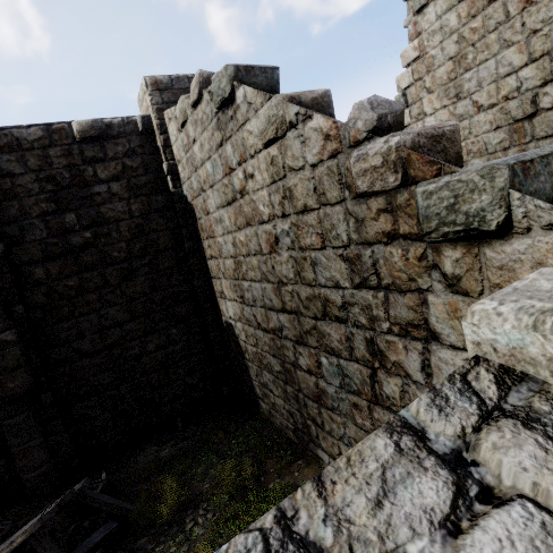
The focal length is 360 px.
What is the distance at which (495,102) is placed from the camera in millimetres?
6779

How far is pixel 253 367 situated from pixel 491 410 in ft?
23.5

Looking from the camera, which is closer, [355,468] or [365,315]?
[355,468]

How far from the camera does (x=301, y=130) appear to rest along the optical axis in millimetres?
4113

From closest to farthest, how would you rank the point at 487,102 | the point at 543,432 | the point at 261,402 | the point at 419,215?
the point at 543,432 → the point at 419,215 → the point at 487,102 → the point at 261,402

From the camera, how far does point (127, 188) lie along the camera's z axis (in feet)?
29.3

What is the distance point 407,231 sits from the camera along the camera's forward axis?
10.4ft

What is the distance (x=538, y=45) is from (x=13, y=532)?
11.7 meters

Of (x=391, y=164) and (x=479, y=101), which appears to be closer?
(x=391, y=164)

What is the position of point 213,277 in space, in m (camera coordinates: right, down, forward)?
(-1.49, 0.02, 8.74)

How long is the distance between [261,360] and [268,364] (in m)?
0.33

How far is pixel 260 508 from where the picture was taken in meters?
5.00

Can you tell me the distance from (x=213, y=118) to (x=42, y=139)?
15.0ft

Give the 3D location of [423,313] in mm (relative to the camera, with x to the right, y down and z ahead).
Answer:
(1330, 333, 3230)

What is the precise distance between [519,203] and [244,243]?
15.3 feet

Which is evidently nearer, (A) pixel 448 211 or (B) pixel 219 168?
(A) pixel 448 211

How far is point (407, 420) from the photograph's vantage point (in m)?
1.14

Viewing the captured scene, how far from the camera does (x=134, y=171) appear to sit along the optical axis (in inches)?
354

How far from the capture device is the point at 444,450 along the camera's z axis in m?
1.01

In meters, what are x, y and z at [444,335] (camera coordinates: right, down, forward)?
(1.46, 0.51, 3.09)

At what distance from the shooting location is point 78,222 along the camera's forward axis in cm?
852

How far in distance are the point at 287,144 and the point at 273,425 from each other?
602 cm

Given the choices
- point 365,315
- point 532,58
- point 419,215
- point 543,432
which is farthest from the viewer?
point 532,58
